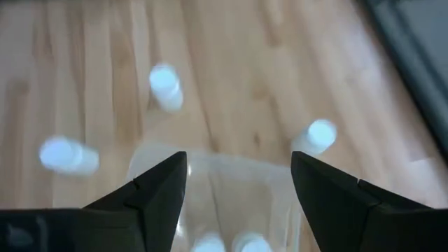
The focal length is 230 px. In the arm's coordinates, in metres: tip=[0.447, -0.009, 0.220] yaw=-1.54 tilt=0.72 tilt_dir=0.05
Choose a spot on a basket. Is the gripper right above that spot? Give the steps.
Basket: at (209, 174)
Going straight down, the gripper lands at: (232, 195)
Gap right in the image ~ -0.034 m
Gap up in the image ~ 0.030 m
Image right, in the arm's axes = (cos(yaw), sin(yaw)) = (cos(-1.54), sin(-1.54)) = (0.031, -1.000)
Image up, in the arm's axes = (-sin(yaw), cos(yaw)) = (1.000, 0.031)
Move = gap right * image right + gap up * image up = -0.034 * (0.031, -1.000) + 0.030 * (1.000, 0.031) = (0.029, 0.035) m
Target = tip + move = (0.447, -0.009) + (0.029, 0.035) = (0.476, 0.026) m
Distance to move = sqrt(0.029**2 + 0.035**2) = 0.045 m
Lined up (within 0.02 m)? 0.045 >= 0.02, so no
